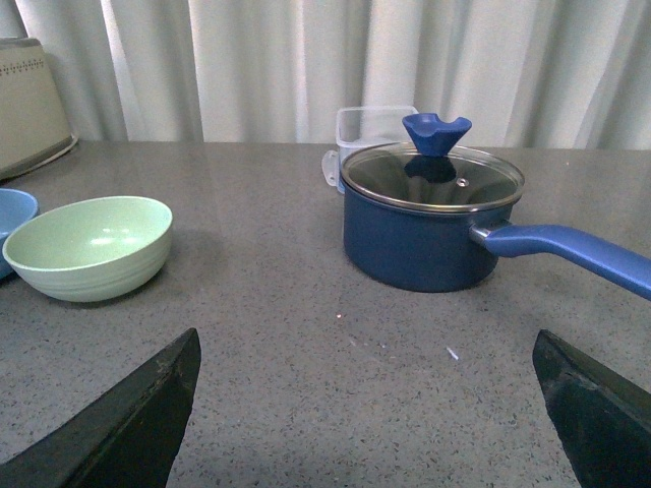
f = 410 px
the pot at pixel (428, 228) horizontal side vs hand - Right.
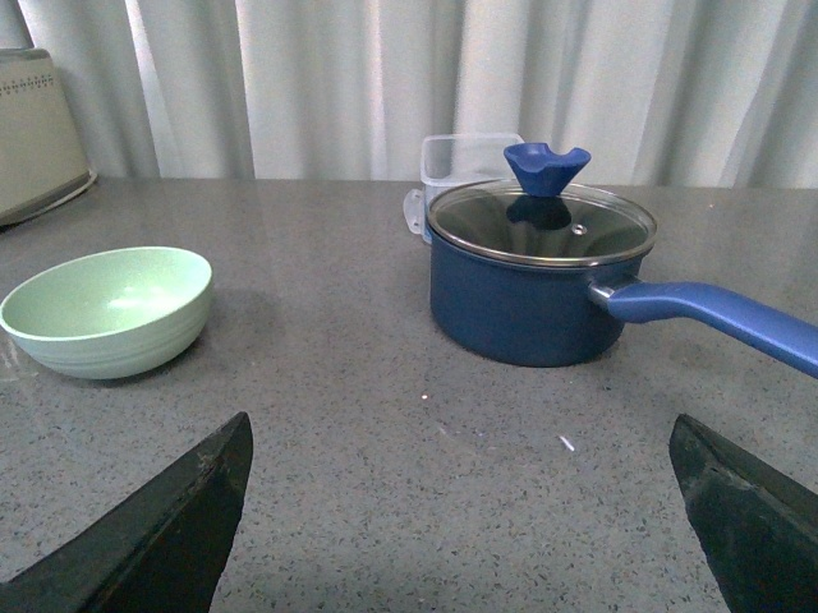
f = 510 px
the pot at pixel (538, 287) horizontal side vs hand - Right.
